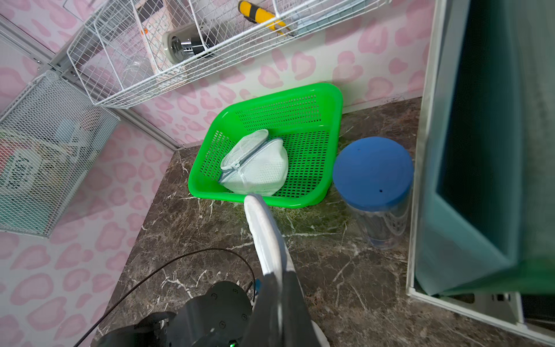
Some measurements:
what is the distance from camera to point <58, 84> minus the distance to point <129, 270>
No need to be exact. approx. -112 mm
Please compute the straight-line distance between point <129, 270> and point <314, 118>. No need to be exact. approx. 711 mm
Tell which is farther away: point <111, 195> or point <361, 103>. point <111, 195>
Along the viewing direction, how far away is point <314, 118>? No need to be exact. approx. 483 mm
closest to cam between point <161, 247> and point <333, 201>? point <333, 201>
